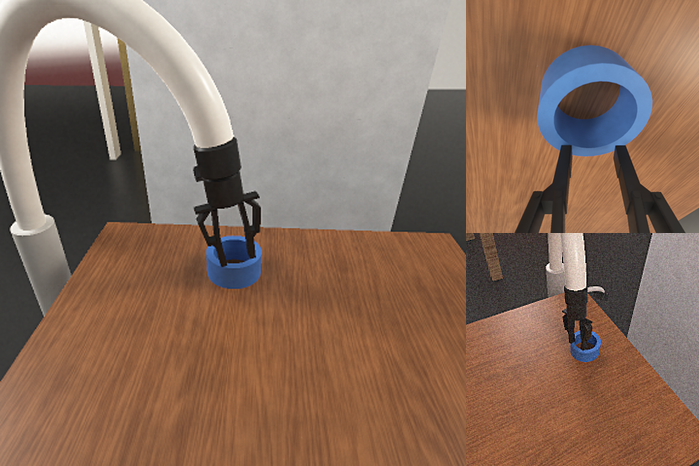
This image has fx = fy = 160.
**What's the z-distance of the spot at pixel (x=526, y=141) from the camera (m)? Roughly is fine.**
0.21

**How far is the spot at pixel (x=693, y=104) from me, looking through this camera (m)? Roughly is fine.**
0.21

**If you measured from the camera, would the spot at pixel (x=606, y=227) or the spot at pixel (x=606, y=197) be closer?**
spot at pixel (x=606, y=197)

